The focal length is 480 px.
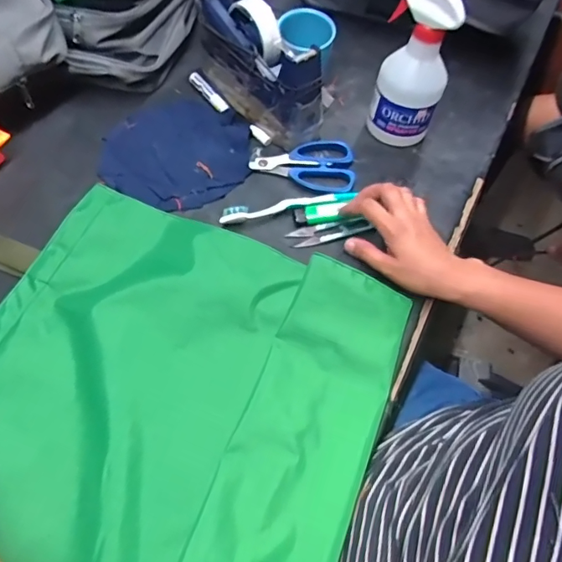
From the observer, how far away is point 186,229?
49.9cm

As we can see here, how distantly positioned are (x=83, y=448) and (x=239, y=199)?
29.5cm

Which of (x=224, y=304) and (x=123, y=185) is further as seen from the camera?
(x=123, y=185)

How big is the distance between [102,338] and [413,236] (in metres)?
0.313

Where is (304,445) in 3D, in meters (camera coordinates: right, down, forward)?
(0.019, 0.134, 0.408)

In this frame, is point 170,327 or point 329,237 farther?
point 329,237

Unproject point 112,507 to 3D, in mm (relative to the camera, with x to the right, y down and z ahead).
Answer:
(-131, 174, 385)

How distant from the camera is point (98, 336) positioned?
1.472ft

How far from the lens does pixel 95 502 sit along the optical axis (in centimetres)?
38.8

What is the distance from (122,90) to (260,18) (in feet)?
0.682

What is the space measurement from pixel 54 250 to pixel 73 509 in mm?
239

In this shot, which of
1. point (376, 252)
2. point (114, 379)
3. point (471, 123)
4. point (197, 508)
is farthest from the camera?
point (471, 123)

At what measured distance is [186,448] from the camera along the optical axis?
416 millimetres

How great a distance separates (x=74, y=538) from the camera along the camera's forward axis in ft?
1.223

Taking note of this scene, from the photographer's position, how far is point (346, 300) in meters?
0.460

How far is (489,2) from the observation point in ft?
2.033

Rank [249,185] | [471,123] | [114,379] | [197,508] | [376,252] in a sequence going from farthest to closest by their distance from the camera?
[471,123], [249,185], [376,252], [114,379], [197,508]

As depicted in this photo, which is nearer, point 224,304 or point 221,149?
point 224,304

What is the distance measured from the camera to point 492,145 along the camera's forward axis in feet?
2.033

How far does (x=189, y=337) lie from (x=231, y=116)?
0.291m

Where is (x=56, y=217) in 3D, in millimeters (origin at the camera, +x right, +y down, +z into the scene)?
(-255, -73, 536)

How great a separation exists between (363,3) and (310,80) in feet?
0.864

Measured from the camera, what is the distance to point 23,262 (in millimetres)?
477
